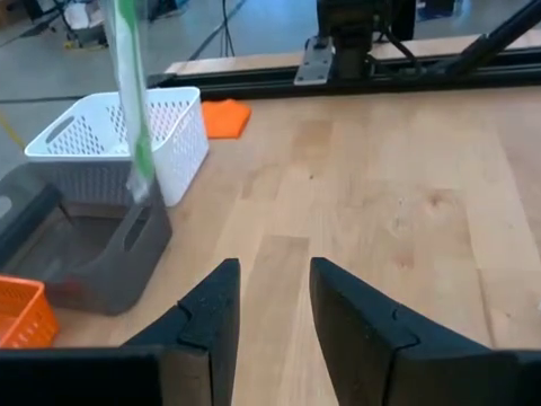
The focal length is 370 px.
Give me the depth of the spot at pixel (485, 282). In cm, please.
Answer: Depth: 30.2 centimetres.
Tell me the distance from the viewpoint to the spot at pixel (103, 98). In cm, please.
Answer: Roughly 49.9 centimetres.
How far do you reckon the spot at pixel (103, 98) is from the spot at pixel (358, 359), in cm?
Answer: Close to 52.7 centimetres.
Is the distance from the camera to the spot at pixel (358, 359) greater than the distance to the spot at pixel (228, 78)?
Answer: No
